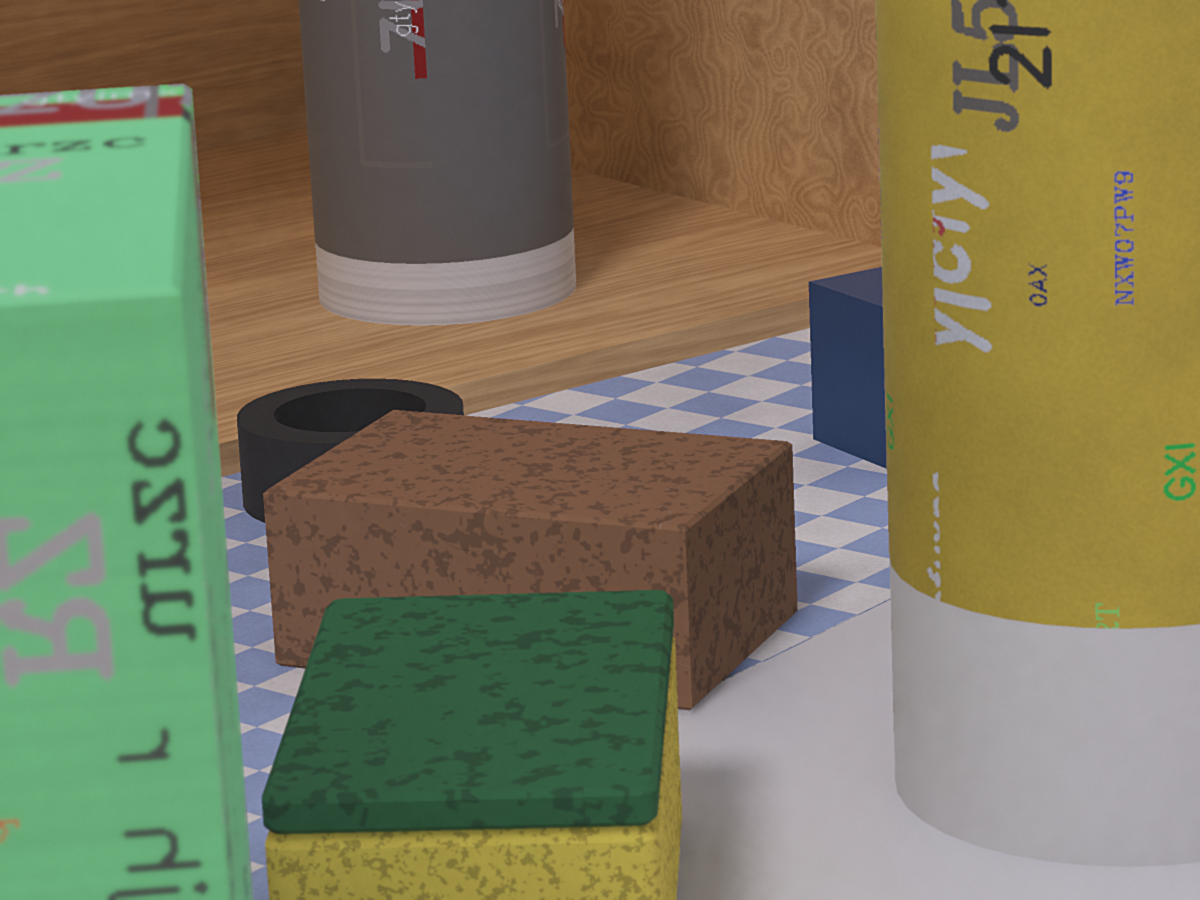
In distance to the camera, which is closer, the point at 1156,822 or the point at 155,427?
the point at 155,427

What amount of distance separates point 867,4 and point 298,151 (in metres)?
0.215

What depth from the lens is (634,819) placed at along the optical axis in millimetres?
554

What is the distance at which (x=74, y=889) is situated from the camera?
361mm

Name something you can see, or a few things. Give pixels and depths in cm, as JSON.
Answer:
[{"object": "sponge", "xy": [482, 752], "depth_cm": 56.9}]

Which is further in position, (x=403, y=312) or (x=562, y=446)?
(x=403, y=312)

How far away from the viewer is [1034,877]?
24.36 inches

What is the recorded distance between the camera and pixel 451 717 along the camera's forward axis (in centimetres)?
58.3

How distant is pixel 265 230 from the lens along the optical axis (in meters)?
1.025

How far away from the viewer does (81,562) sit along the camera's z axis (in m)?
0.352

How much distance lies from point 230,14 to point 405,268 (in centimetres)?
22.2

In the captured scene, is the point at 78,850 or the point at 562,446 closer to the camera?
the point at 78,850

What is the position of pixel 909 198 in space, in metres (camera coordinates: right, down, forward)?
(0.048, -0.039, 0.612)

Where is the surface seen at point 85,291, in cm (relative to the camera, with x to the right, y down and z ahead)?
(-4.5, -1.4, 34.5)

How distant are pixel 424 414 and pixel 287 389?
0.278 feet

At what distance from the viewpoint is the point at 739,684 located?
2.322ft

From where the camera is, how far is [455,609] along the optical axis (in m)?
0.630

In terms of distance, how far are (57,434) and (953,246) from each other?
278 mm
